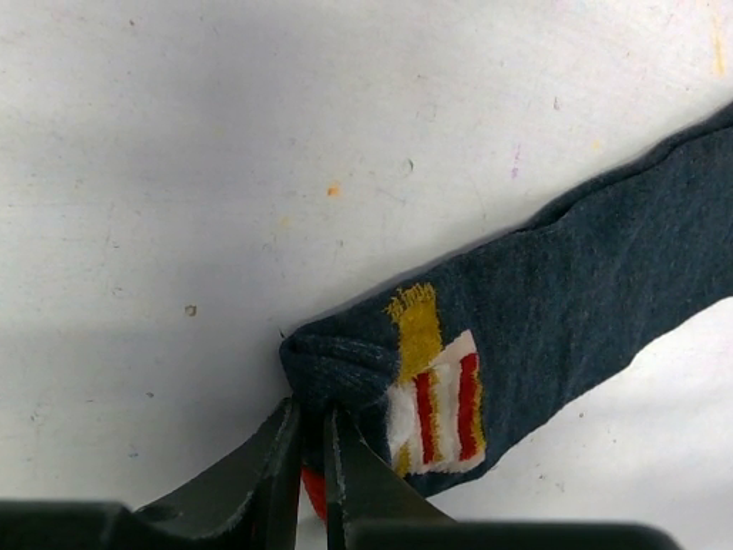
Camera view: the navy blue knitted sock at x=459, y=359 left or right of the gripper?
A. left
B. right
B

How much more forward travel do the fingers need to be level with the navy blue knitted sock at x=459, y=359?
18mm

